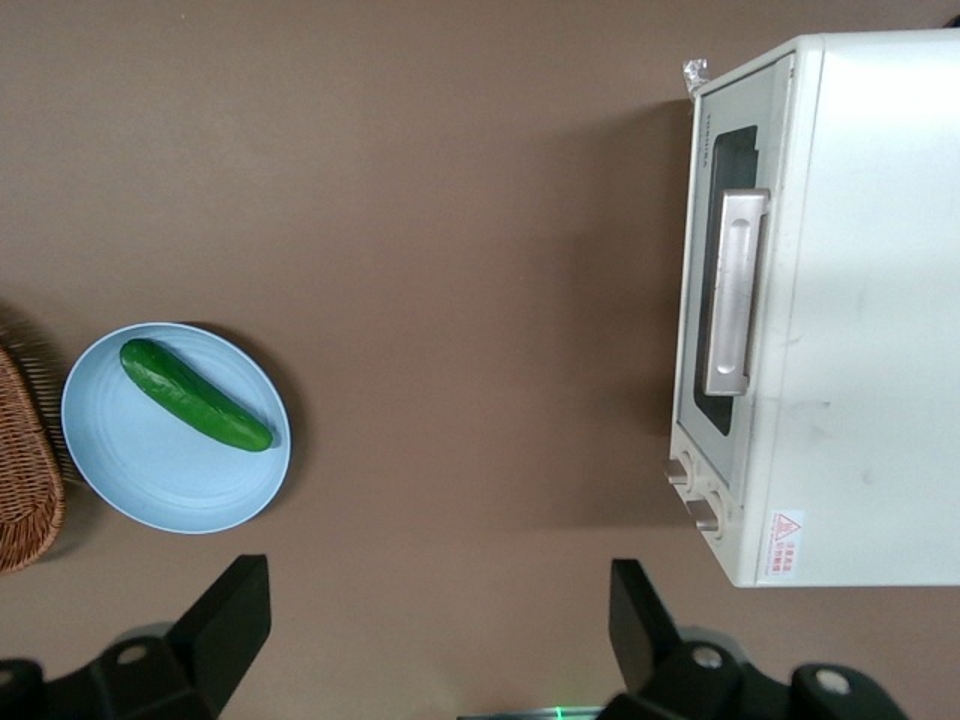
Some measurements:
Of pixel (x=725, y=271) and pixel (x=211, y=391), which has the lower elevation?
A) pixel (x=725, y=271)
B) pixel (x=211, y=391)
B) pixel (x=211, y=391)
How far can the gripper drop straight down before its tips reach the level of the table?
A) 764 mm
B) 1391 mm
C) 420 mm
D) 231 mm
C) 420 mm
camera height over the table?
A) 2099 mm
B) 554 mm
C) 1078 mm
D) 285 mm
B) 554 mm
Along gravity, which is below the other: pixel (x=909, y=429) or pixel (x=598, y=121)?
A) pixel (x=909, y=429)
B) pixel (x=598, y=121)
B) pixel (x=598, y=121)
